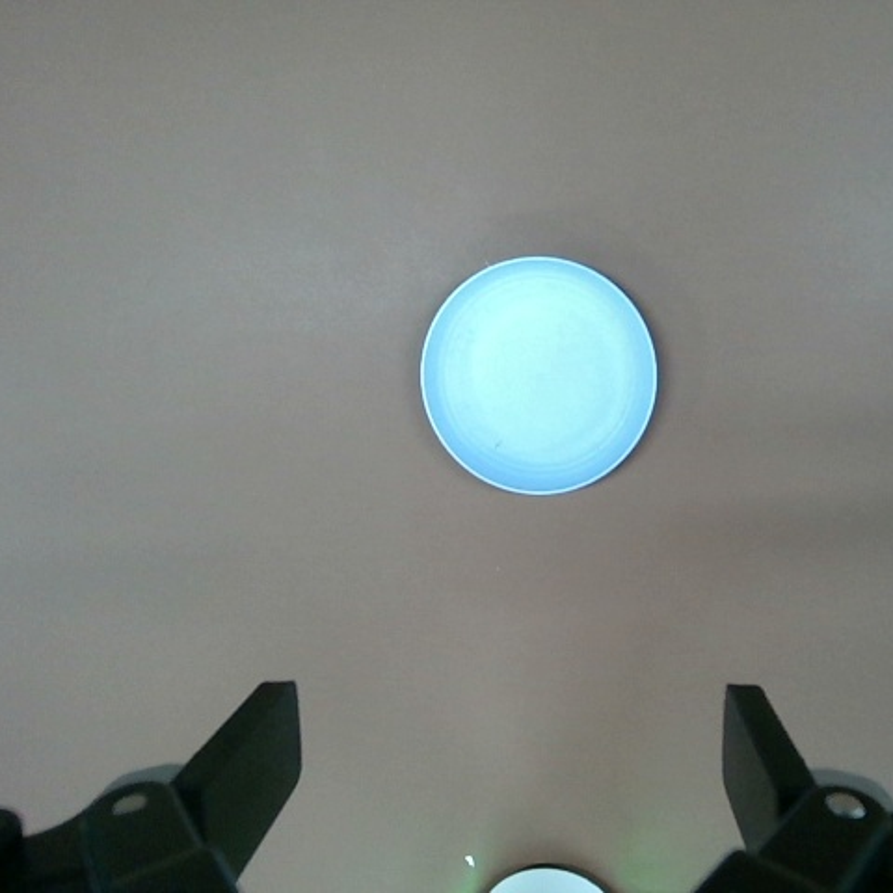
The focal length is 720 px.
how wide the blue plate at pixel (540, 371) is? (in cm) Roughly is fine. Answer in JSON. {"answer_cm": 20}
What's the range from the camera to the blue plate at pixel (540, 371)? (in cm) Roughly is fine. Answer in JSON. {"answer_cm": 62}
